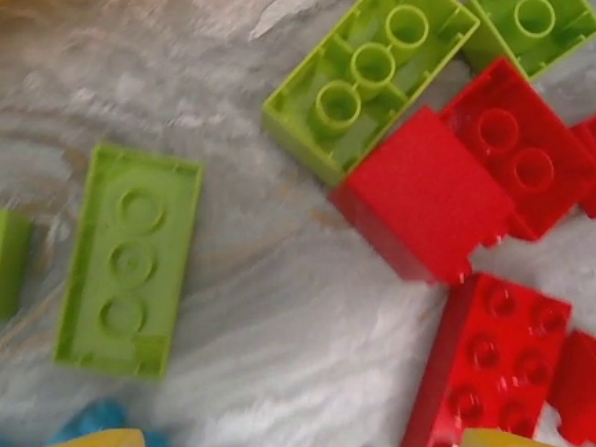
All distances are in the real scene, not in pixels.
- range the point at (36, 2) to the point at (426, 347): 16.5 centimetres
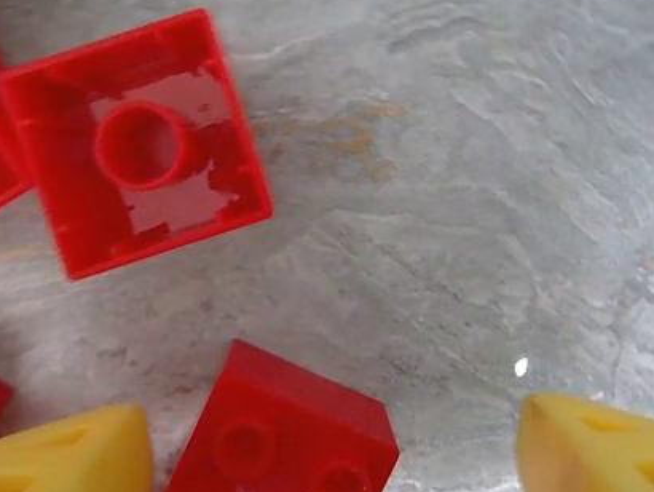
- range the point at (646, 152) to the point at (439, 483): 7.4 centimetres
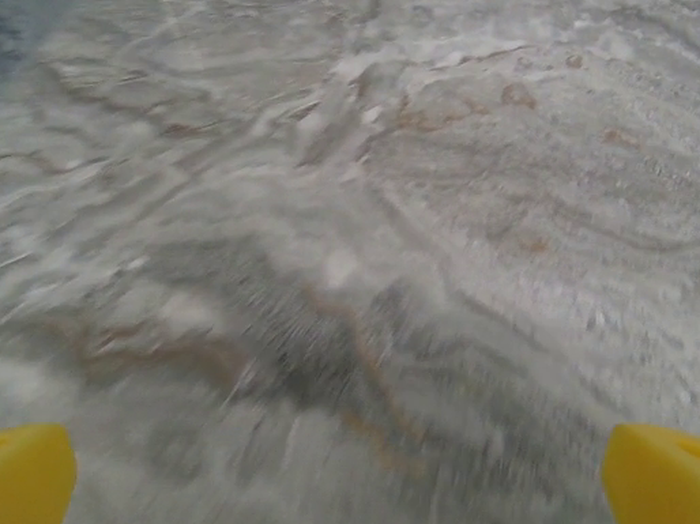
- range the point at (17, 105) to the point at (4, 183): 5.0 centimetres
